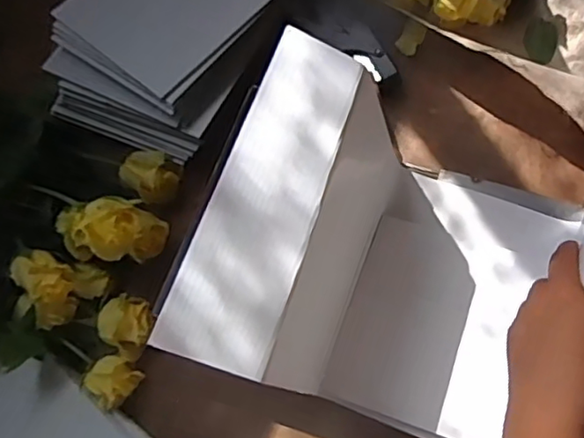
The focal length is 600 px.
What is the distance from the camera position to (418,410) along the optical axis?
1.482 feet

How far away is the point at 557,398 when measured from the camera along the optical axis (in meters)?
0.259

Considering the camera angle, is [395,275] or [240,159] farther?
[395,275]

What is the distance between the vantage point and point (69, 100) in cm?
63.2

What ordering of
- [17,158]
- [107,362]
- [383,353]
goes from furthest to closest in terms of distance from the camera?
[17,158], [107,362], [383,353]

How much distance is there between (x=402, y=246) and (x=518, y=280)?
103 mm

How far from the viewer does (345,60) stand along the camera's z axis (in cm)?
39.0

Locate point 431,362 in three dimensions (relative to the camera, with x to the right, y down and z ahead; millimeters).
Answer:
(113, 117, 467)

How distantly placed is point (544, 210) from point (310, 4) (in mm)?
312

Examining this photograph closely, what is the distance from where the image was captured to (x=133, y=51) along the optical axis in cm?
57.7

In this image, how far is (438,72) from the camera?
1.866 ft

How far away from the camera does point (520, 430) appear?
25.6 cm

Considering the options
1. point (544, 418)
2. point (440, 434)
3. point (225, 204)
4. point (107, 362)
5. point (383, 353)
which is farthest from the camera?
point (107, 362)

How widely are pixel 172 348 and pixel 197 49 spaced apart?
1.013 feet

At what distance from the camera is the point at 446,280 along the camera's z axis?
0.484 m

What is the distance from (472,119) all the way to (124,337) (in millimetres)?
369

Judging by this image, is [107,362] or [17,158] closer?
[107,362]

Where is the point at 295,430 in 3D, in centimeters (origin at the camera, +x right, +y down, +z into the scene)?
(0.4, 17.9, 50.3)

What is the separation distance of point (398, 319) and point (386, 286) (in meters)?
0.030

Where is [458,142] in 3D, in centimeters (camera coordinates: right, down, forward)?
(15.5, -7.1, 54.1)

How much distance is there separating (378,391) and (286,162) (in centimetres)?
21.1

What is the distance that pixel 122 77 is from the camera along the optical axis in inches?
22.64

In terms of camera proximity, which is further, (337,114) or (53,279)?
(53,279)
